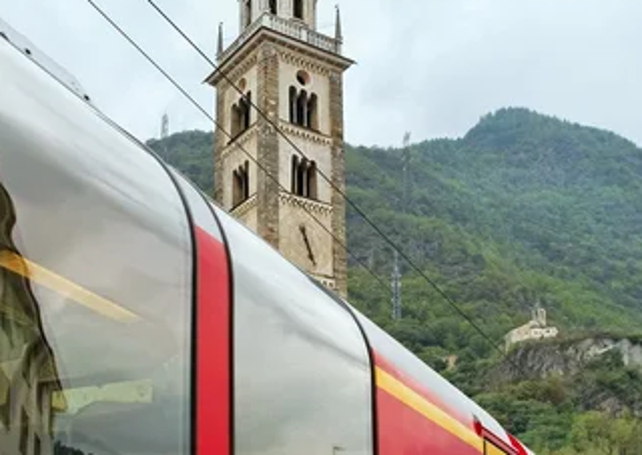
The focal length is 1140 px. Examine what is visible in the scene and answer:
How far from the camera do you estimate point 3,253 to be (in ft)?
10.3

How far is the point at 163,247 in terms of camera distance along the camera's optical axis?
13.1ft

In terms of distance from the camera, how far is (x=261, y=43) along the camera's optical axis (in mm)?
69683

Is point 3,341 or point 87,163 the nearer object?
point 3,341

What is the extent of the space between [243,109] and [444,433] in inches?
2645

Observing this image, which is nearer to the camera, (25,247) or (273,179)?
(25,247)

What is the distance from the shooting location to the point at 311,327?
207 inches

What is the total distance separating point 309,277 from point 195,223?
1667 mm

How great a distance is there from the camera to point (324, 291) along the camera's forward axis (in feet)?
19.9

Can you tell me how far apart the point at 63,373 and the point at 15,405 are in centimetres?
25

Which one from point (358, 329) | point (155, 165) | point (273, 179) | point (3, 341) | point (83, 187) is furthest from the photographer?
point (273, 179)

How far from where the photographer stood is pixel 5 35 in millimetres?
3871

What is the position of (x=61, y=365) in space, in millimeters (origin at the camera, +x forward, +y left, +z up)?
(3296, 751, -400)

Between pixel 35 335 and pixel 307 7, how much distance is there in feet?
237

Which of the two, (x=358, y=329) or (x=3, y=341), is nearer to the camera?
(x=3, y=341)

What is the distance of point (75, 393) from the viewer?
3.31 m

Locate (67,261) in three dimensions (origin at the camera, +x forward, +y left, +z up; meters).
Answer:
(3.42, 0.76, -0.10)

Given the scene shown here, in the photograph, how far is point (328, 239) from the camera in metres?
66.8

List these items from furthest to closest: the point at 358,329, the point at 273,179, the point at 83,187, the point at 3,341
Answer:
the point at 273,179 > the point at 358,329 > the point at 83,187 > the point at 3,341

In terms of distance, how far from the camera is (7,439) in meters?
3.02

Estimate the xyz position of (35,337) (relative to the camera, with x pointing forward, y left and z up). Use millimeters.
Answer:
(3215, 804, -311)

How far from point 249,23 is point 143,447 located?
71354 mm

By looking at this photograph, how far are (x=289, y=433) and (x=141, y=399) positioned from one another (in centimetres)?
118
